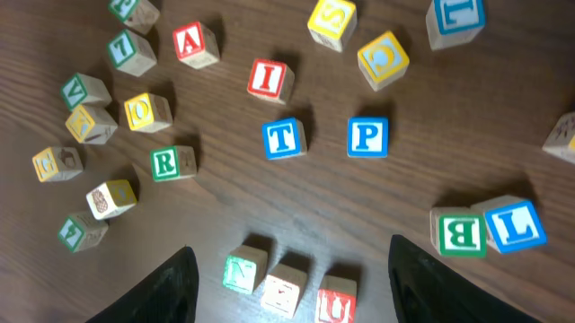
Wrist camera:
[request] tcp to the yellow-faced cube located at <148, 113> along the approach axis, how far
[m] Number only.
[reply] 0.199
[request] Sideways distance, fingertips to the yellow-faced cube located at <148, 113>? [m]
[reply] 0.131 left
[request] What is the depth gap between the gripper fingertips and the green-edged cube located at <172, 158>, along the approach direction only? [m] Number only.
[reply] 0.175
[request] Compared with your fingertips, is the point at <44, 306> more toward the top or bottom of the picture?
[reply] bottom
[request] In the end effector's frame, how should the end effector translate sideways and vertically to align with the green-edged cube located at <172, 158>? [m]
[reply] 0.105 left, 0.040 down
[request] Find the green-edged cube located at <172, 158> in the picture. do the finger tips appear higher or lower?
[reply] lower
